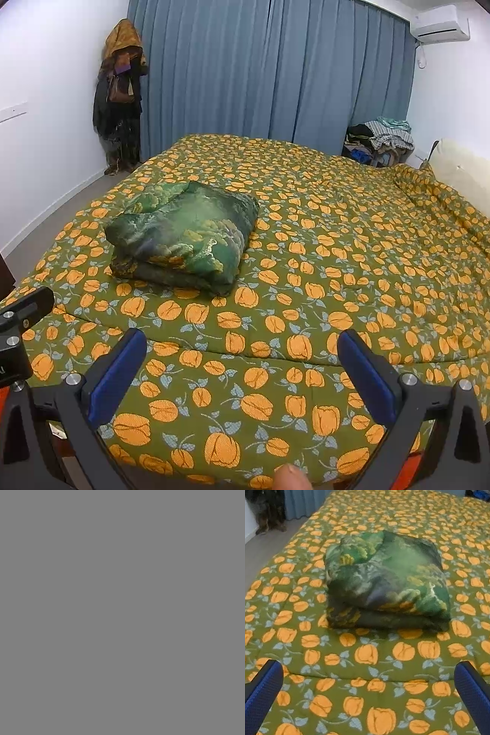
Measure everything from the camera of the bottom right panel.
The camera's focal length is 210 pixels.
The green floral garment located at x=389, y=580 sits 35cm from the camera.
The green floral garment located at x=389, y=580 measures 23cm across.
